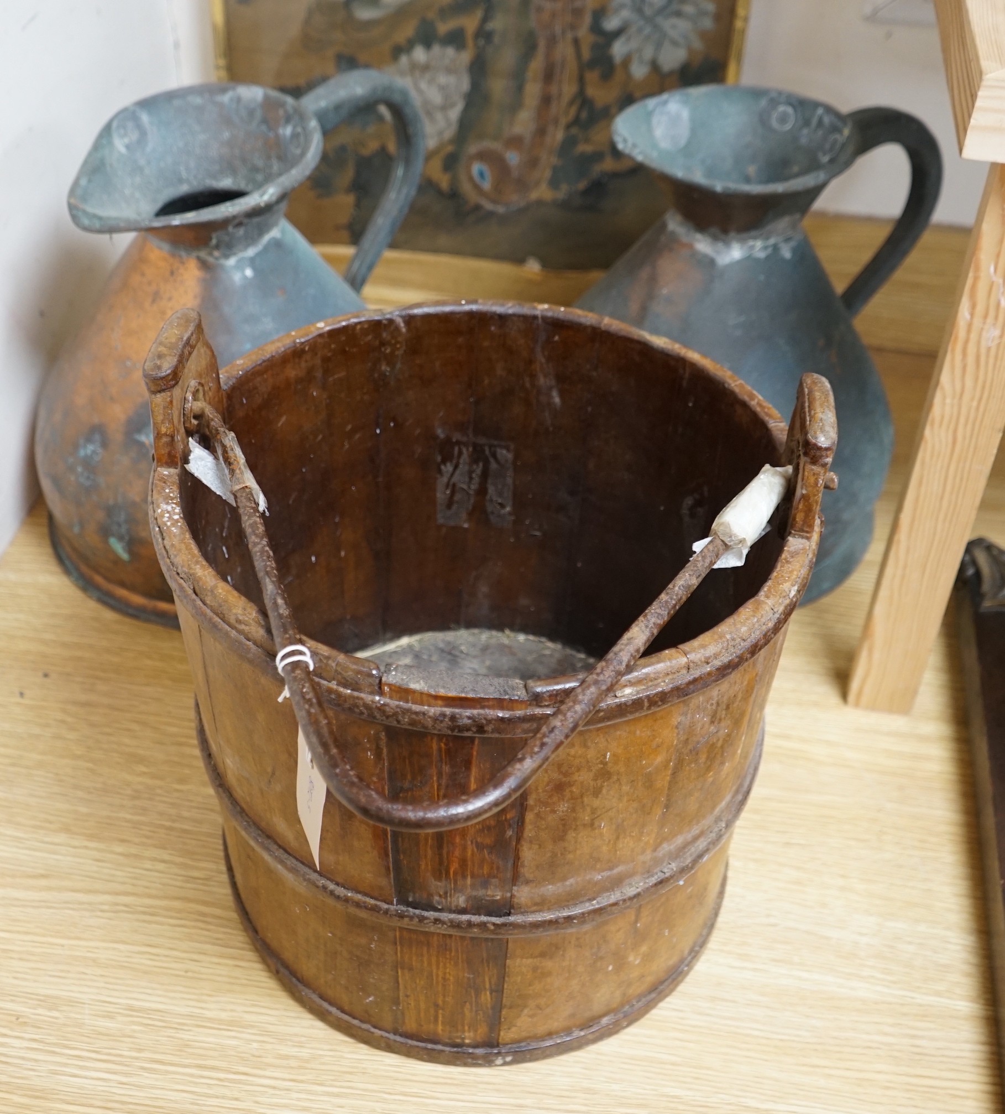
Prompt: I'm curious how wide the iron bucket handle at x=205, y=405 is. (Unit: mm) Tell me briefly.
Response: Close to 314 mm.

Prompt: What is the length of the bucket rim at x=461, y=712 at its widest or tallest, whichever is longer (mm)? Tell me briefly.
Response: Roughly 292 mm.

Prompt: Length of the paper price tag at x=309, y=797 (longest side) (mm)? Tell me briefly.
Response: I make the paper price tag at x=309, y=797 about 65 mm.

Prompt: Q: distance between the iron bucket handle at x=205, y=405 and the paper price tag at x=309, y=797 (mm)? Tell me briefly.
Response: approx 209 mm

